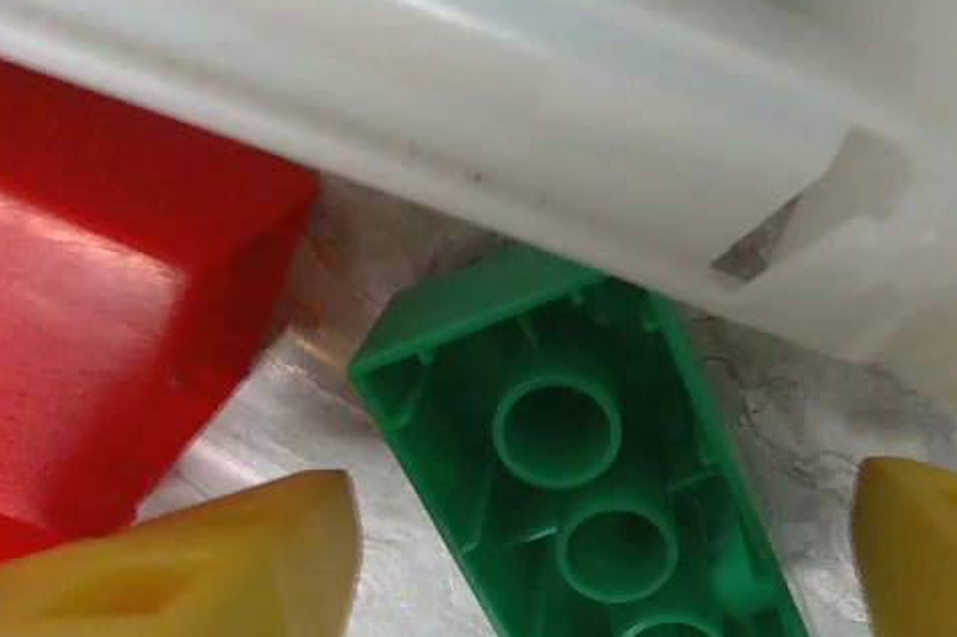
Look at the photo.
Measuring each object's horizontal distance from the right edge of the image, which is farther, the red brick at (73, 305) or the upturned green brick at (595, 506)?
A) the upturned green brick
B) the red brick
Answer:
B
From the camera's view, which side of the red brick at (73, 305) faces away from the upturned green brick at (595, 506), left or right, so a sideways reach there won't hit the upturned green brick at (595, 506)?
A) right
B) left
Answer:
B
